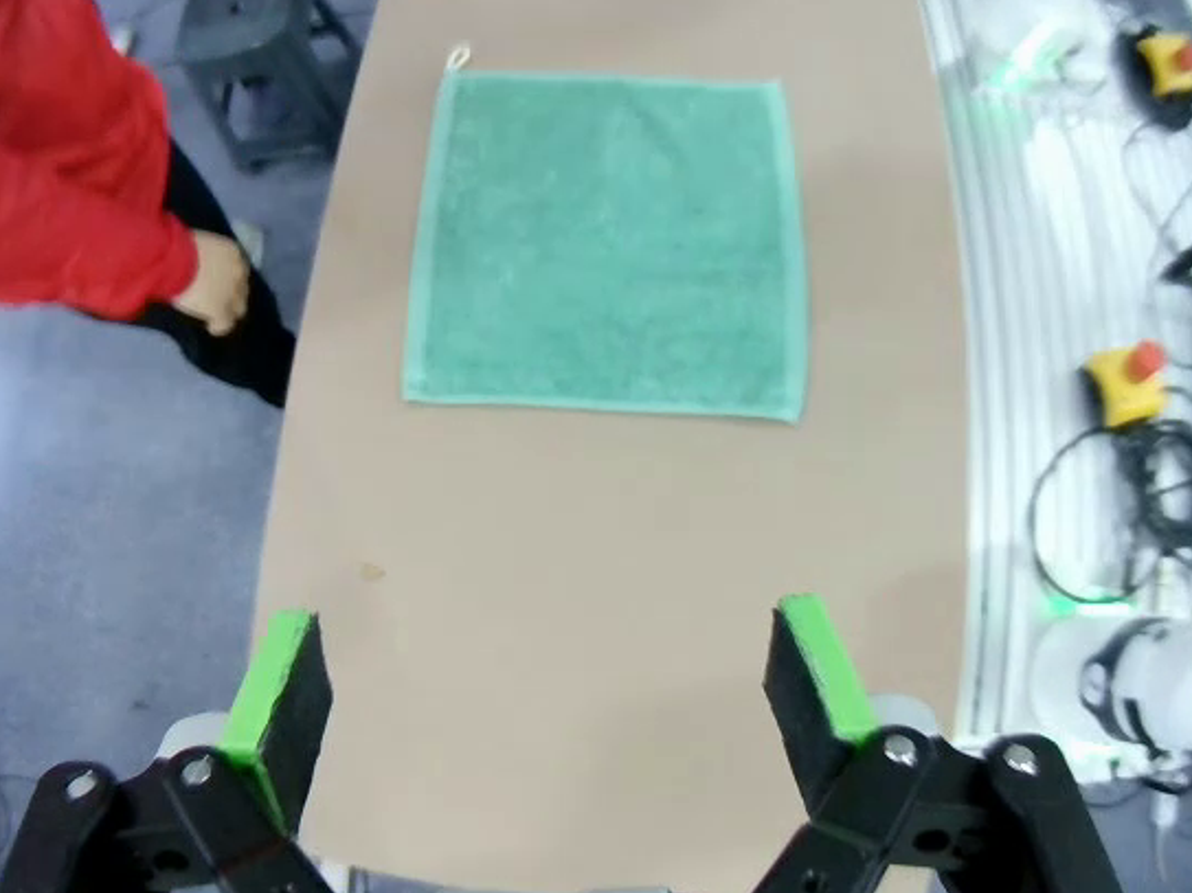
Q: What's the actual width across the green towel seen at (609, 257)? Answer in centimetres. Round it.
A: In reality, the green towel seen at (609, 257) is 35 cm wide.
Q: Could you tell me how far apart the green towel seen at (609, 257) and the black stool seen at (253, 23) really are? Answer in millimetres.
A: The distance of the green towel seen at (609, 257) from the black stool seen at (253, 23) is about 1153 mm.
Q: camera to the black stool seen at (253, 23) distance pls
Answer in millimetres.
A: The black stool seen at (253, 23) has a depth from the camera of 1402 mm.
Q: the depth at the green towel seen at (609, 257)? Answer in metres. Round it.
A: The camera sees the green towel seen at (609, 257) at a depth of 0.69 m.
